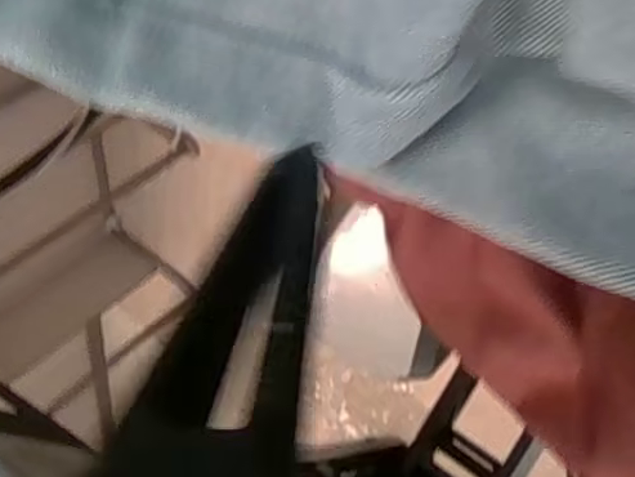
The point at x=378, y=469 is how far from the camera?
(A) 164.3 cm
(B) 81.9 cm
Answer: B
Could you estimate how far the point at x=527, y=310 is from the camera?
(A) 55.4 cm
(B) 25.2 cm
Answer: B
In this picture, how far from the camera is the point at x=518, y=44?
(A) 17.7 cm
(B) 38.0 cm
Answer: A
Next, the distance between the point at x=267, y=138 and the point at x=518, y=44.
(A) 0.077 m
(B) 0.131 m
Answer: A
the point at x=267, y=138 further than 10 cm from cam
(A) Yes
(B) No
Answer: A
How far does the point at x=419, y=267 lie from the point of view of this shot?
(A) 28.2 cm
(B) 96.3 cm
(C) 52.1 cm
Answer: A
